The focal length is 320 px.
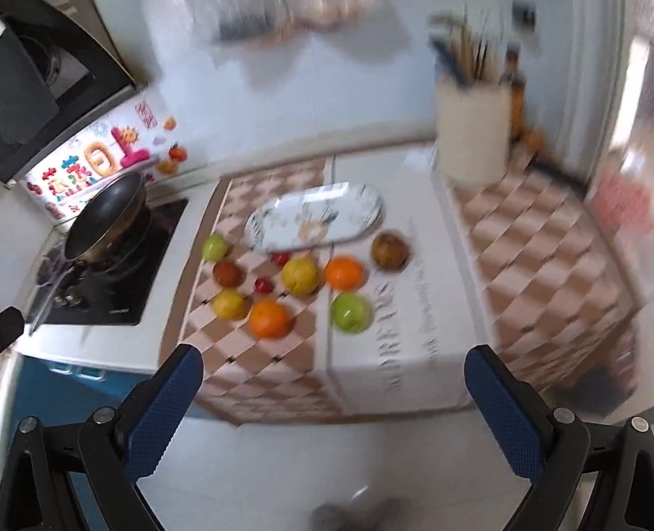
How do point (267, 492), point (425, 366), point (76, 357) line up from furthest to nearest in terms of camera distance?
point (267, 492)
point (76, 357)
point (425, 366)

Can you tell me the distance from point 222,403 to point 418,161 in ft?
2.371

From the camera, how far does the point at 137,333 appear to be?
59.8cm

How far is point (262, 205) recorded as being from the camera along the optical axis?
0.739m

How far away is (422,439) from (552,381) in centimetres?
57.1

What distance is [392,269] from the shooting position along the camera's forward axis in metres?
0.526

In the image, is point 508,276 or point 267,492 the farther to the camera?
point 267,492

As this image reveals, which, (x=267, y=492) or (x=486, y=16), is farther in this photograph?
(x=267, y=492)

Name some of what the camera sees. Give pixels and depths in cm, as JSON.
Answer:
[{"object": "green fruit", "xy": [350, 312], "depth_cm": 46.8}]

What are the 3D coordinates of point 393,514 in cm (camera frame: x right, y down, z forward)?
(23.1, 89.2, 85.3)

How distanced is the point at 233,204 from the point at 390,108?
46.4 centimetres

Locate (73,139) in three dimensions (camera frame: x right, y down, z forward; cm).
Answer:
(-82.2, -39.8, 71.5)

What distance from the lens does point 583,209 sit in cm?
49.7

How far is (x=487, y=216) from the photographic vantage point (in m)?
0.556

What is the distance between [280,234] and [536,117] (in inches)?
29.46

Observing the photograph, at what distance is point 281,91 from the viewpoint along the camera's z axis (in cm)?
67.4

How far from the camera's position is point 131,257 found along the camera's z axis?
690 millimetres

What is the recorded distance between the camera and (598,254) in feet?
1.420
